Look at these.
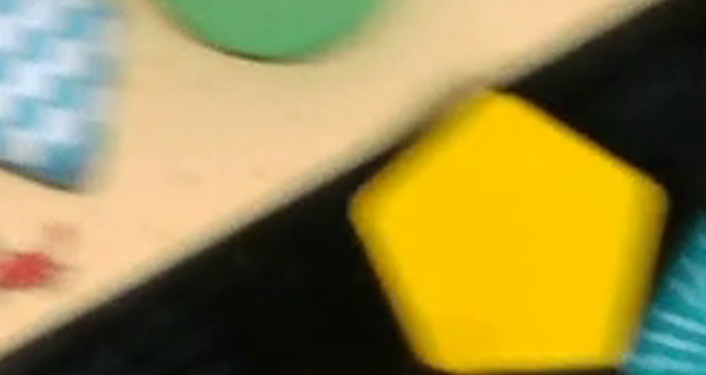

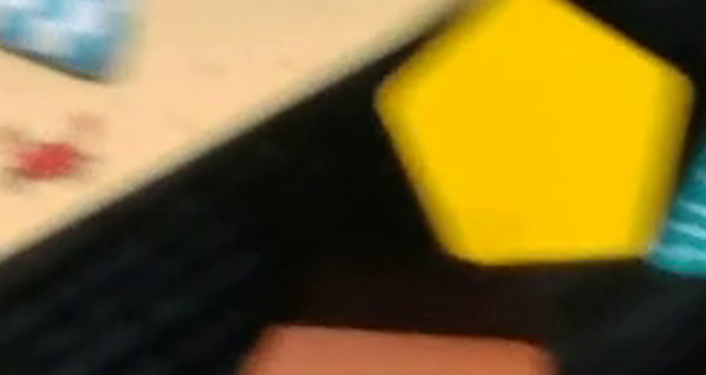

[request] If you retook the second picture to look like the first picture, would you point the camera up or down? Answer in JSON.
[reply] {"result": "up"}
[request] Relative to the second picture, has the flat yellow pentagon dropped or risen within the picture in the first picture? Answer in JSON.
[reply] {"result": "dropped"}
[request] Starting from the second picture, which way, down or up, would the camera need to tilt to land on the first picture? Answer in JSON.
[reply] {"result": "up"}
